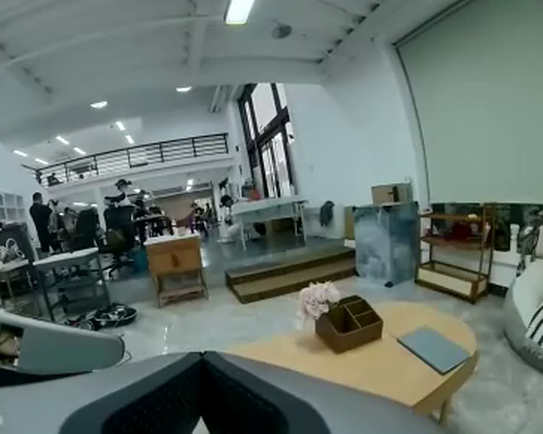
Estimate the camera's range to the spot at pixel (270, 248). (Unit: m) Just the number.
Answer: 3.29
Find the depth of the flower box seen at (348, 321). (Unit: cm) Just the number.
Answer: 78
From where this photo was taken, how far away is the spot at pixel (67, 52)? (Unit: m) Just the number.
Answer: 1.38
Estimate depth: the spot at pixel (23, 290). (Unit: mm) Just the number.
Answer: 1620
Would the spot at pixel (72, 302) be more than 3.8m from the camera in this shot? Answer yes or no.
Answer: No.
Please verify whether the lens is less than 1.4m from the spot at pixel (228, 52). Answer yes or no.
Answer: No.
